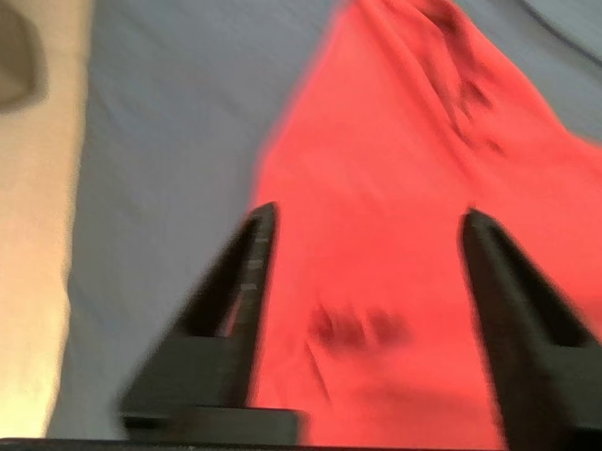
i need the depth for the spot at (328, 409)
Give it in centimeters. 20.6 cm.
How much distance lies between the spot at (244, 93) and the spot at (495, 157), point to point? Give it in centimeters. 15.6 cm.
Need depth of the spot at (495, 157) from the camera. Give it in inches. 9.1 in.
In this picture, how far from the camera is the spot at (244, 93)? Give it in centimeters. 25.5 cm.
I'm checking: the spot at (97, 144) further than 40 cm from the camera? No.
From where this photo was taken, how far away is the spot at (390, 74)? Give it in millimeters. 236 mm.
